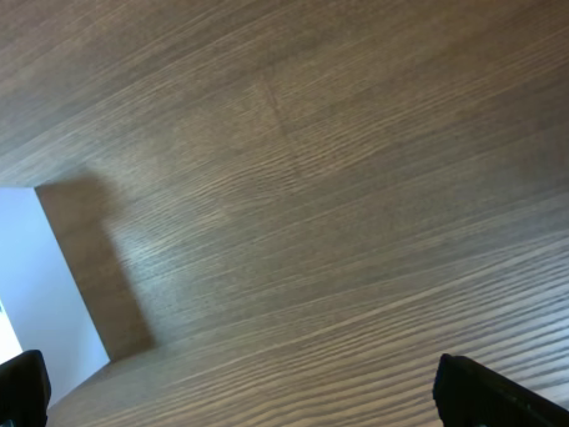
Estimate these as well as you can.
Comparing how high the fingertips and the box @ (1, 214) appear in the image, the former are lower.
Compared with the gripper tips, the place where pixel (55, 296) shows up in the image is higher.
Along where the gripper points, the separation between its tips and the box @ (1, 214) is 249 mm.
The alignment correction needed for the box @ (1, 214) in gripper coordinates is 220 mm to the left and 67 mm down.
